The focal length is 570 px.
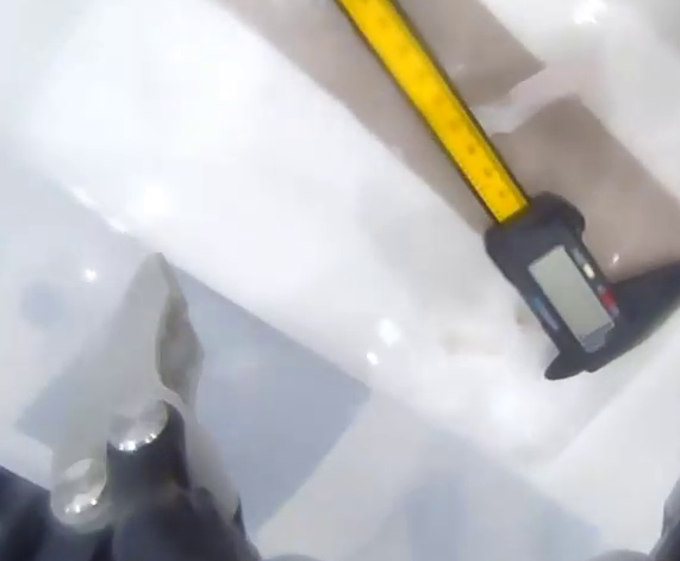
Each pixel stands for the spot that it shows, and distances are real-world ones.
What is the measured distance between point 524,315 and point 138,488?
0.174 metres

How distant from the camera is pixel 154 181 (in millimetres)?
226

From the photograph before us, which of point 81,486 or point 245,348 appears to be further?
point 245,348

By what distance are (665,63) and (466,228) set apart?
94 millimetres

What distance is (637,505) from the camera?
259 millimetres

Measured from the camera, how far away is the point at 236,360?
22.9cm

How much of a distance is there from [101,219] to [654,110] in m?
0.208

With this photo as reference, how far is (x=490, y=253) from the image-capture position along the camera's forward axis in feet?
0.666

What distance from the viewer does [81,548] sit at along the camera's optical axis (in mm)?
86

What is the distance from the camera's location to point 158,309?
0.112 meters

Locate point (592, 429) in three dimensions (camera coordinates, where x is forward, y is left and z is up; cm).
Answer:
(24.5, -11.0, -6.9)

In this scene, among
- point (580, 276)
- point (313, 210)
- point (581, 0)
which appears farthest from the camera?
point (313, 210)

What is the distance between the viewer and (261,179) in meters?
0.219

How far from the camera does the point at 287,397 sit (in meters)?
0.230

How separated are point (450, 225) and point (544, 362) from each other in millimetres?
73

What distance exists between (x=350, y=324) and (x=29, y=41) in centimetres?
15.0

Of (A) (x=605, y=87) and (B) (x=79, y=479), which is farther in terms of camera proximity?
(A) (x=605, y=87)

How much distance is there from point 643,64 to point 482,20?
0.195 feet

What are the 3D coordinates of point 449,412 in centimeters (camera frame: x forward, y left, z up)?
(25.0, -4.6, -5.8)

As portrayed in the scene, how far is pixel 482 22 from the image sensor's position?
0.183 meters

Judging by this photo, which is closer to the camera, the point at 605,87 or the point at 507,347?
the point at 605,87

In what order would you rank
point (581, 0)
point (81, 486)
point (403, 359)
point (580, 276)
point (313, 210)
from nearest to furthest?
point (81, 486) → point (581, 0) → point (580, 276) → point (313, 210) → point (403, 359)

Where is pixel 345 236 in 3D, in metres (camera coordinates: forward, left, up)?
(0.223, -0.001, 0.016)
